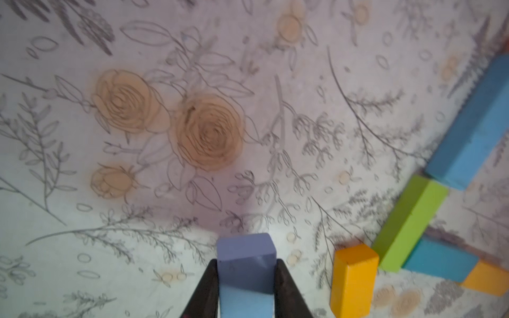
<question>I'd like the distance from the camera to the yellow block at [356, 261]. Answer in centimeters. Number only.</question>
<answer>13.0</answer>
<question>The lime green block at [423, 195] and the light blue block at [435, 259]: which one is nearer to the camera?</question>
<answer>lime green block</answer>
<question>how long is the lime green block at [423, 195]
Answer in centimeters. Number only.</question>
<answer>7.0</answer>
